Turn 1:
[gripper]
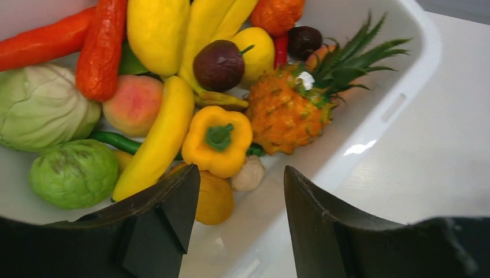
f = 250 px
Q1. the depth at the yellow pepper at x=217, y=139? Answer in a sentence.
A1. The distance from the camera to the yellow pepper at x=217, y=139 is 251 millimetres.

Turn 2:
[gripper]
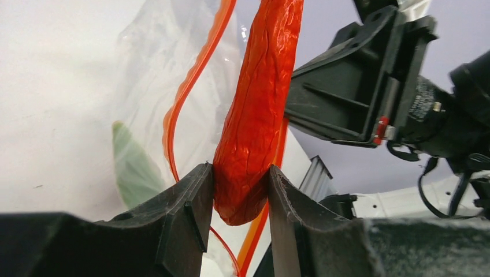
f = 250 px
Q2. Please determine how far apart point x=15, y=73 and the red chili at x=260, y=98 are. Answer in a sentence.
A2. The Euclidean distance from point x=15, y=73 to the red chili at x=260, y=98 measures 352 millimetres.

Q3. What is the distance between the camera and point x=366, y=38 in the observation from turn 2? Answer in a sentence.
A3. Point x=366, y=38 in the observation from turn 2 is at a depth of 173 millimetres.

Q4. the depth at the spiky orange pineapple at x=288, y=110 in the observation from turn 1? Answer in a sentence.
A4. Along the camera's viewing axis, the spiky orange pineapple at x=288, y=110 in the observation from turn 1 is 265 millimetres out.

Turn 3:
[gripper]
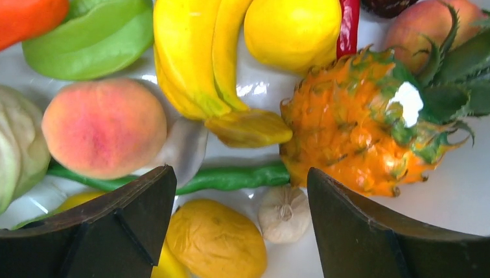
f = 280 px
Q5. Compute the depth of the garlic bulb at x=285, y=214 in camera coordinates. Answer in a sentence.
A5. Relative to the camera, the garlic bulb at x=285, y=214 sits at a depth of 215 millimetres.

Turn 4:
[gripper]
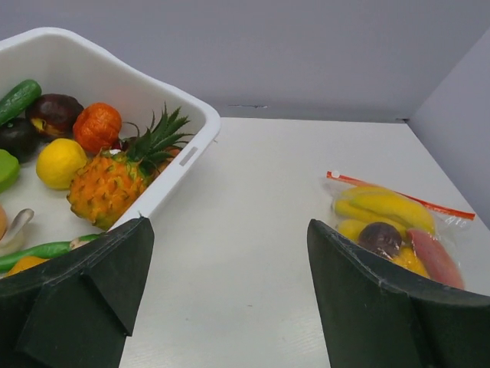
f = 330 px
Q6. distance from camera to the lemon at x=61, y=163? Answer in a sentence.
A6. The estimated depth of the lemon at x=61, y=163 from the camera is 446 millimetres.

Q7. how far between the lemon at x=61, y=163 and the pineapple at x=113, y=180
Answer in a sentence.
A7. A string stretched from the lemon at x=61, y=163 to the pineapple at x=113, y=180 would measure 101 millimetres.

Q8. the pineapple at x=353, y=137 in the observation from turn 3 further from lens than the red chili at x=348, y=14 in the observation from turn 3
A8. nope

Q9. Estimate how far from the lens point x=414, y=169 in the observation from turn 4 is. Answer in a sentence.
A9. The camera depth at point x=414, y=169 in the observation from turn 4 is 794 millimetres.

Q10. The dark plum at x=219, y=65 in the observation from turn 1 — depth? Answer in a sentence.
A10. The camera's distance to the dark plum at x=219, y=65 in the observation from turn 1 comes out to 262 millimetres.

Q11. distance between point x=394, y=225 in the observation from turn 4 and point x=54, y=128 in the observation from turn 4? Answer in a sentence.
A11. The distance of point x=394, y=225 in the observation from turn 4 from point x=54, y=128 in the observation from turn 4 is about 547 millimetres.

